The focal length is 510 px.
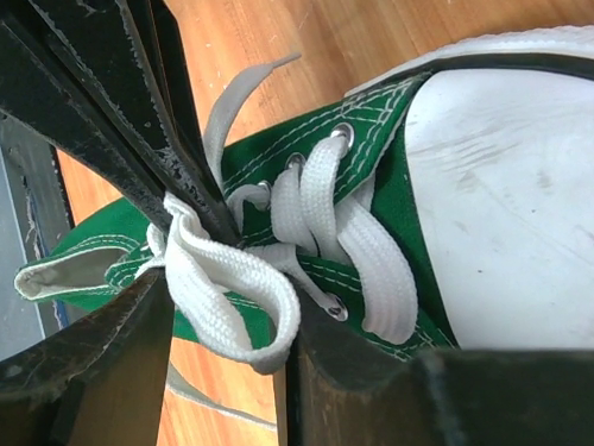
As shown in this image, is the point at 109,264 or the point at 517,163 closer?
the point at 517,163

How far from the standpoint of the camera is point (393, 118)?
117mm

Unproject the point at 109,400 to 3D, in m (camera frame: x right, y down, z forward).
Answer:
(-0.030, 0.028, 0.078)

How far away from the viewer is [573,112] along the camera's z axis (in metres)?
0.09

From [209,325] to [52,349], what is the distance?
30mm

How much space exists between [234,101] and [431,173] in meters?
0.07

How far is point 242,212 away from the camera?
150mm

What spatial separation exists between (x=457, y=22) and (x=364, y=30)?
0.03 m

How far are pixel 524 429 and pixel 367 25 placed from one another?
15.7 cm

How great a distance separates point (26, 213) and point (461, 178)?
44.7 cm

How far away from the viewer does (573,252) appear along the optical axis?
0.10m

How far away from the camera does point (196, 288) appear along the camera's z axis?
107 millimetres

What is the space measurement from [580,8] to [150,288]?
0.404 feet

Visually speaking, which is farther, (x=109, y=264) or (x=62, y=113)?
(x=109, y=264)

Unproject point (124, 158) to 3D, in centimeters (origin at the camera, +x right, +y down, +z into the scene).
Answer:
(-4.2, -1.5, 11.9)

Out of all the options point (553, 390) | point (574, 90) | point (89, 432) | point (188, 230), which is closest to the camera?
point (553, 390)

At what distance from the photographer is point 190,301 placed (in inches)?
4.17

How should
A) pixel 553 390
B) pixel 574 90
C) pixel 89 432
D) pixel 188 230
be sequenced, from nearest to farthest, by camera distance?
pixel 553 390
pixel 89 432
pixel 574 90
pixel 188 230

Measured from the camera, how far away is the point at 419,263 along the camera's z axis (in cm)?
11.7

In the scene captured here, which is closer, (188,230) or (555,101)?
(555,101)

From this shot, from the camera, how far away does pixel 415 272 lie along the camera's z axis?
0.12 metres

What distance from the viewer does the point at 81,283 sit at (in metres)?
0.21

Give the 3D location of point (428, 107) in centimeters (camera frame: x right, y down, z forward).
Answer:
(2.8, -2.5, 11.2)
